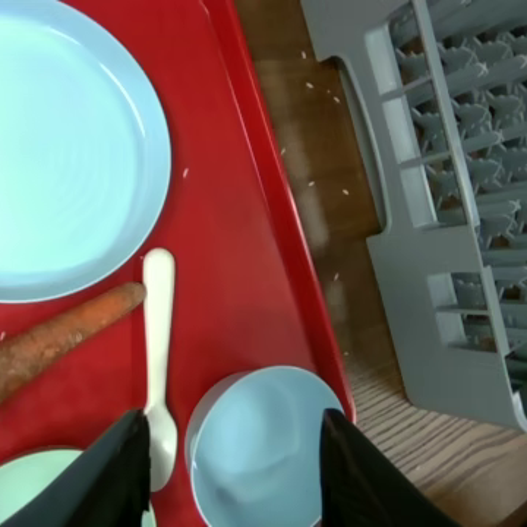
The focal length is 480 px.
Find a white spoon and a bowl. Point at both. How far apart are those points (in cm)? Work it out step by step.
White spoon: pixel (160, 262), depth ≈ 32.3 cm
Bowl: pixel (255, 423), depth ≈ 34.4 cm
Gap across the image ≈ 13.4 cm
Depth gap = 34.4 − 32.3 = 2.1 cm
Straight-line distance = √(gap across the image² + depth gap²) = √(13.4² + 2.1²) = 13.6 cm
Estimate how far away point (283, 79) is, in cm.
37.9
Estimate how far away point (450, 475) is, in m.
0.445
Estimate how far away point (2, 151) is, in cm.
28.7
